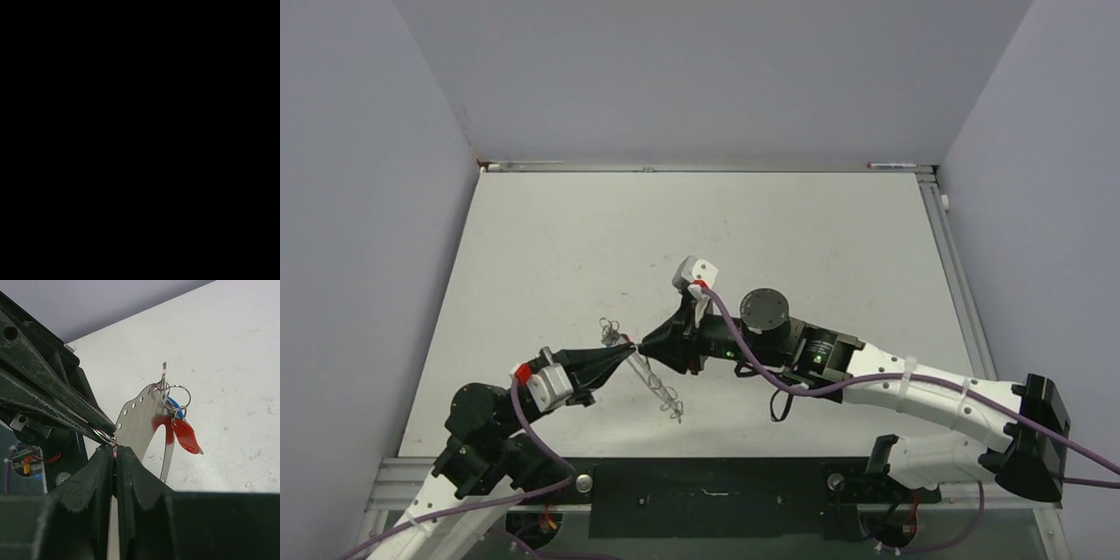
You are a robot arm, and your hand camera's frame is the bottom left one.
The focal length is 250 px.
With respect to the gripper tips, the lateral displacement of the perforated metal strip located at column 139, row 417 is 1.6 cm to the right.
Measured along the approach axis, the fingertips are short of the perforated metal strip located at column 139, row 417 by 2.7 cm.
